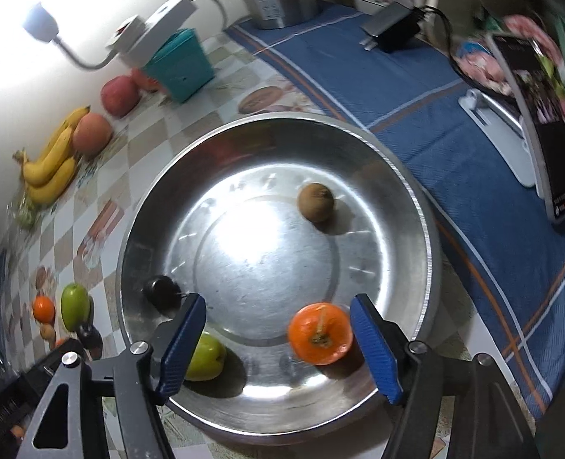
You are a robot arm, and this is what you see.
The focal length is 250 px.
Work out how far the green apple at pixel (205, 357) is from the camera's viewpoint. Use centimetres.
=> 14 centimetres
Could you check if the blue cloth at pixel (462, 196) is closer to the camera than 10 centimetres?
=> nope
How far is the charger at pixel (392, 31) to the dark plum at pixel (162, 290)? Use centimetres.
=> 36 centimetres
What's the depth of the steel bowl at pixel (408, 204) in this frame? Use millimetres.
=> 140 millimetres
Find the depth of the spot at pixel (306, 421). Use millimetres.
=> 111 millimetres
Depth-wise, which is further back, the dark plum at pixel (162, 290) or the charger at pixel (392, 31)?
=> the charger
